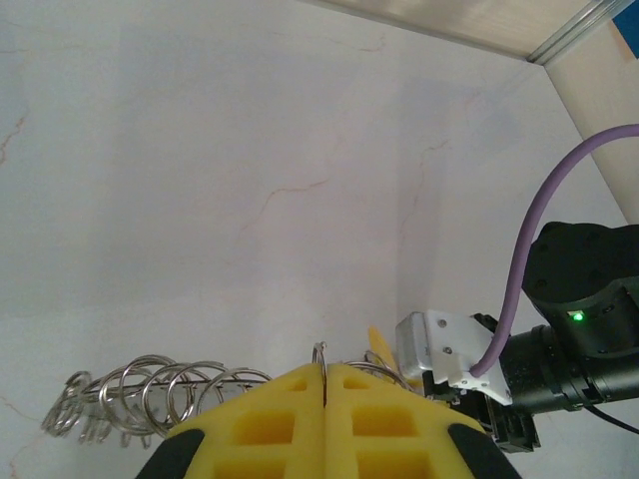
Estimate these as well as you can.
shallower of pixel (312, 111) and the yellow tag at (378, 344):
The yellow tag at (378, 344).
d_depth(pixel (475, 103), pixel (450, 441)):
57.7 centimetres.
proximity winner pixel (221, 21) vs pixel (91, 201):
Pixel (91, 201).
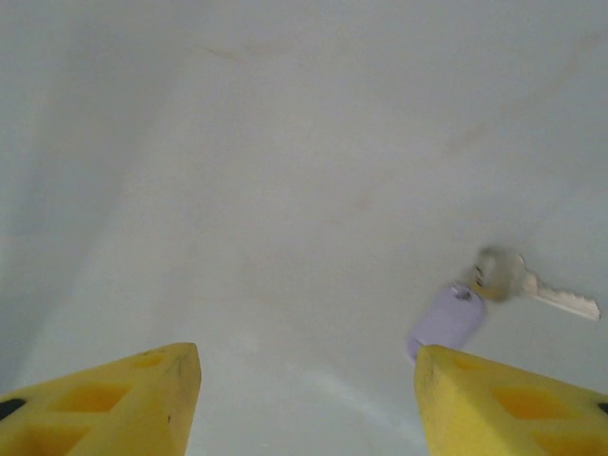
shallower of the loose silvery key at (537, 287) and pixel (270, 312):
The loose silvery key at (537, 287).
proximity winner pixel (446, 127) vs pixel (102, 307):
Pixel (446, 127).
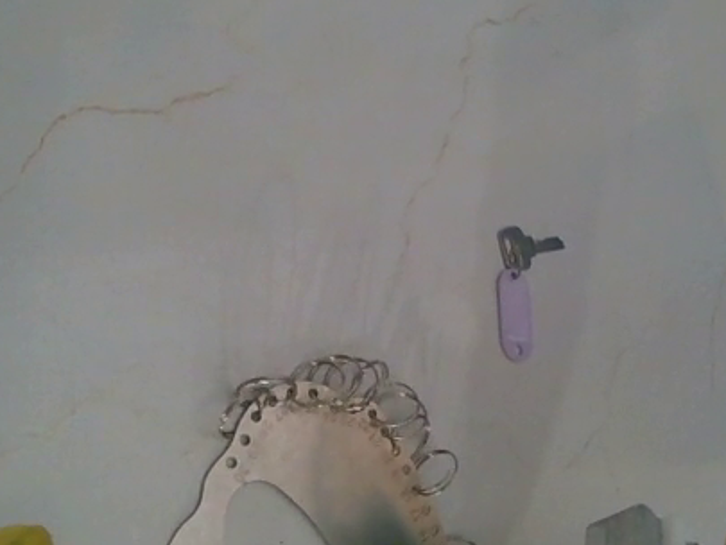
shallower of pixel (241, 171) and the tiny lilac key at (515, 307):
Pixel (241, 171).
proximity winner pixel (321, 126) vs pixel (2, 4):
Pixel (2, 4).
